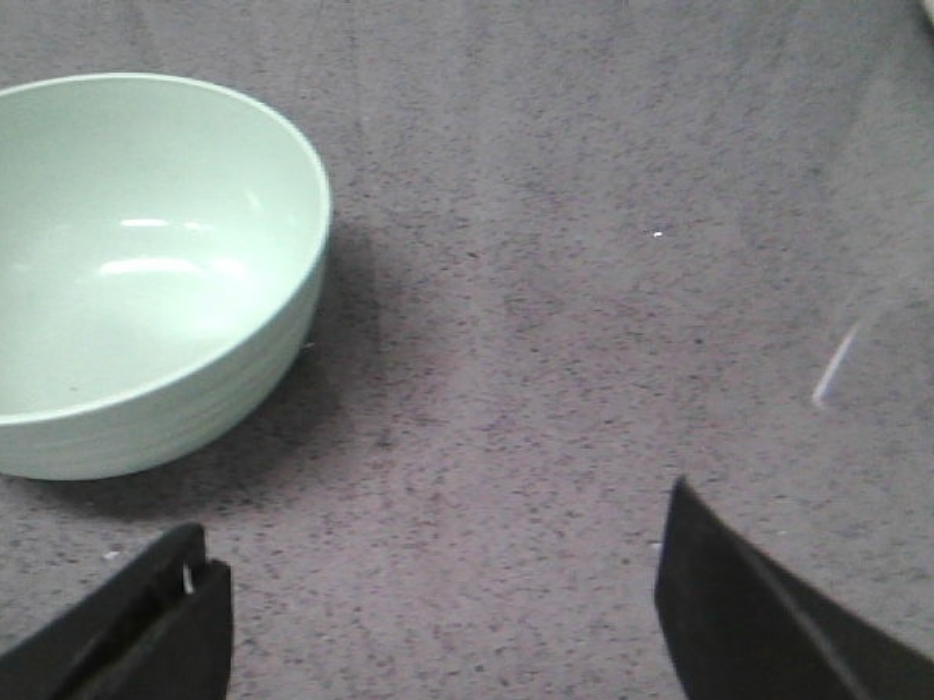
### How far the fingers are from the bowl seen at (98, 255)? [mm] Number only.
320

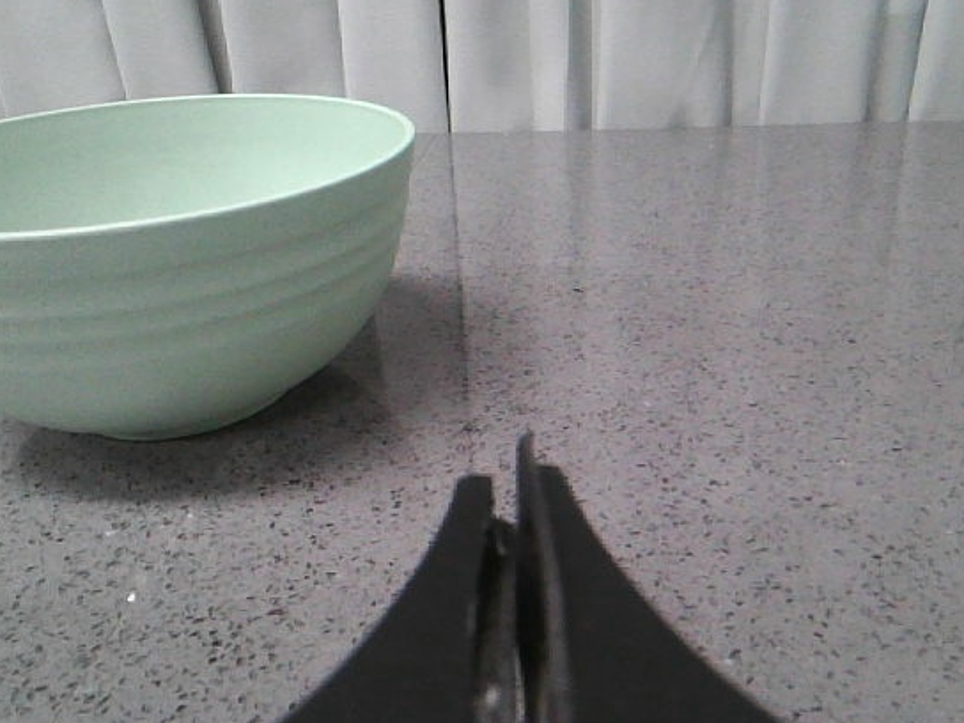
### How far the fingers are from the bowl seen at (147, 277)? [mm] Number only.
158

